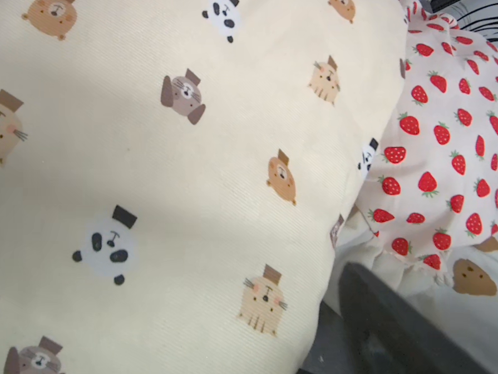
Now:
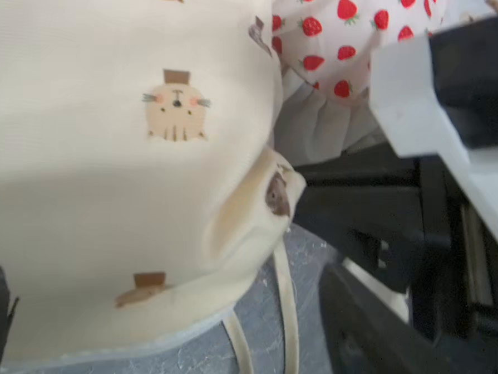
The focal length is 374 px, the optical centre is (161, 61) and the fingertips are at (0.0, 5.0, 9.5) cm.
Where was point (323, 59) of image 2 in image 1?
[393, 216]
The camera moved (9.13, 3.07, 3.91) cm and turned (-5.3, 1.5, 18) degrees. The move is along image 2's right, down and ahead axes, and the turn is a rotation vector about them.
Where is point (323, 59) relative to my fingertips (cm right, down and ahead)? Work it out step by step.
Same point in image 1: (393, 216)
Lens distortion: small
Without the rotation = (393, 216) rotated by (5.3, -1.5, -18) degrees = (404, 102)
Parallax in x = 404 - 323 = 81 px
Pixels from centre = 404 - 161 = 243 px
Depth = (focal length * move right - pixels from centre * move ahead) / parallax = (374 * 9.13 - 243 * 3.91) / 81 = (3414.62 - 950.13) / 81 = 2464.49 / 81 = 30.4 cm
Right of the camera = (x - centre x) * depth / focal length = (323 - 161) * 30.4 / 374 = 13.2 cm
Down from the camera = (y - centre y) * depth / focal length = (59 - 61) * 30.4 / 374 = -0.2 cm
From the fingertips = (right, down, depth) - fingertips = (13.2, -0.2, 30.4) - (0.0, 5.0, 9.5) = (13.2, -5.2, 20.9) cm
Between the fingers? no
